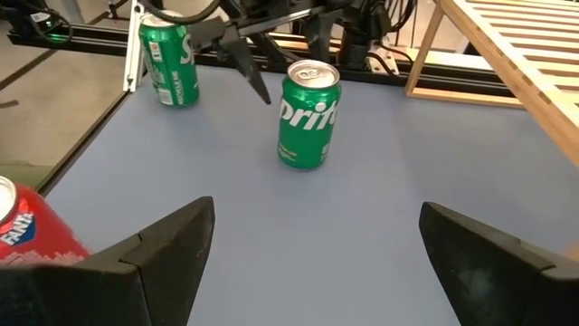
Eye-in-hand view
Along the direction of approach, how far does the green cylindrical Sprite can lie ahead of the tips? In centimetres, please. Round it. Around 22 centimeters
Does the direction the gripper faces take it within 2 centimeters of the green cylindrical Sprite can? Yes
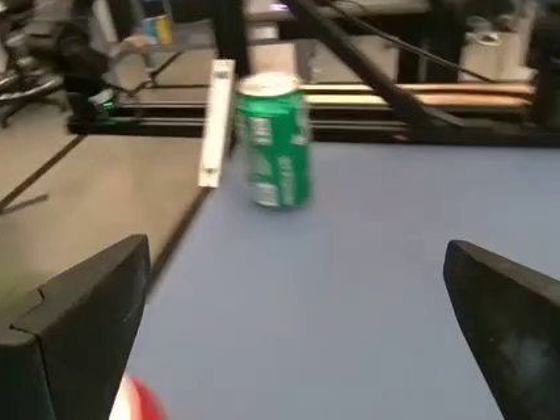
Along the direction of approach, how far does the green can lie ahead of the tips? In centimetres, please. Round it. Around 27 centimeters
